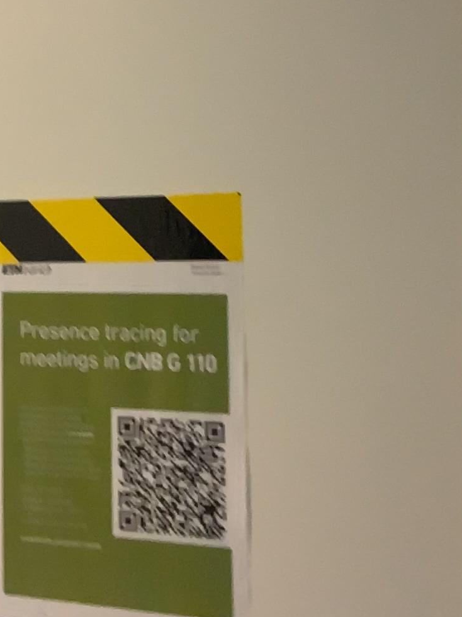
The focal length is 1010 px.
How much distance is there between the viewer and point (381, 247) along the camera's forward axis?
2.29ft

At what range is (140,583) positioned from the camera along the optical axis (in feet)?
2.54

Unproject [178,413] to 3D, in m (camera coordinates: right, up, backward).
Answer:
(-0.04, -0.08, -0.75)

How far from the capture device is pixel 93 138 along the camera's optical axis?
0.75 metres

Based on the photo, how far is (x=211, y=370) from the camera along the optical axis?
0.75 meters

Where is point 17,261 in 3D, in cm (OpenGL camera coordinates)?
(-16, 4, -78)

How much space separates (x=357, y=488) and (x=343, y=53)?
300mm

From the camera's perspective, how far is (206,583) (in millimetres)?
759

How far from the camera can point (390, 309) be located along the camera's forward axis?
0.70 meters

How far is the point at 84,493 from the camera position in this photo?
2.57ft

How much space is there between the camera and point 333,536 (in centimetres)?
73

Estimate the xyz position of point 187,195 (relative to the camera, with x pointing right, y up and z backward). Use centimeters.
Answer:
(-3, 8, -73)

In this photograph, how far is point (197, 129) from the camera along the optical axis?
73 cm
